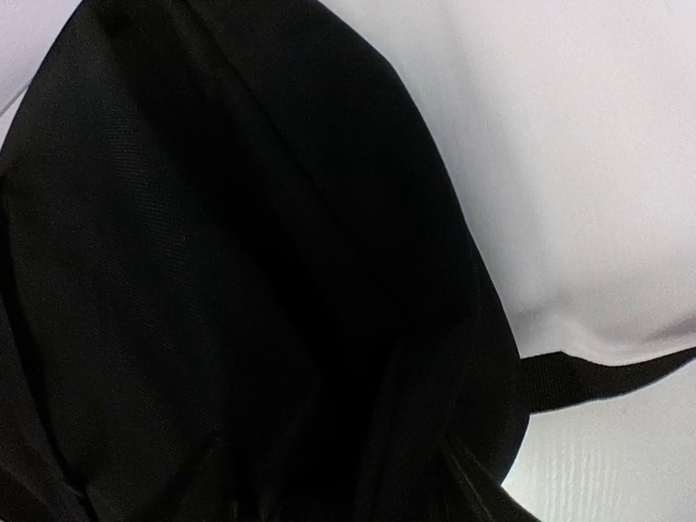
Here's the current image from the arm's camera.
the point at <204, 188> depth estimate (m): 0.157
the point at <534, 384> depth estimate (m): 0.151
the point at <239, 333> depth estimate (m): 0.149
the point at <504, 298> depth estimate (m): 0.164
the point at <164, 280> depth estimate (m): 0.160
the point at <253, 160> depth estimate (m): 0.151
